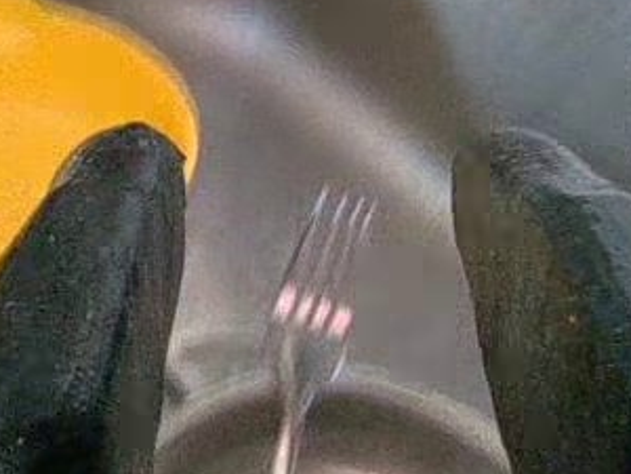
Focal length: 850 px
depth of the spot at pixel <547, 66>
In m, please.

0.299 m.

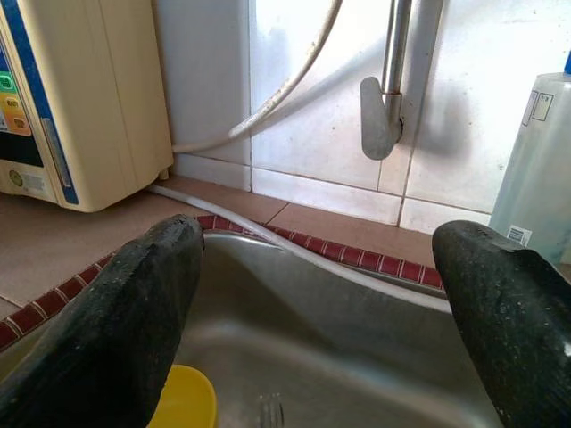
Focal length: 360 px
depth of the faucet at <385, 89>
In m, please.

0.311 m.

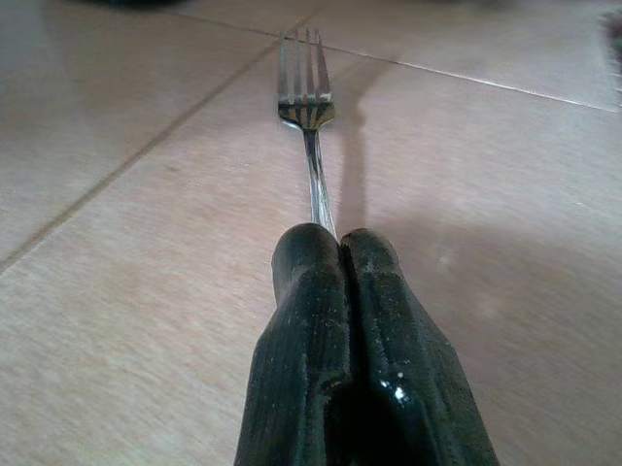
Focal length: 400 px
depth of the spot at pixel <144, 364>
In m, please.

0.099 m.

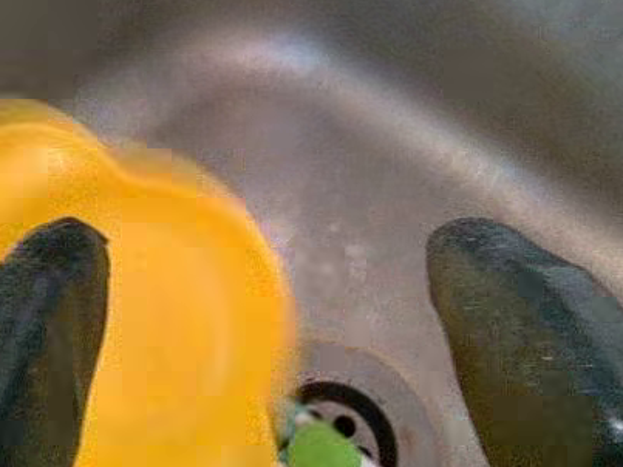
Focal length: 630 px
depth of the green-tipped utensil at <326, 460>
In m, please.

0.224 m.

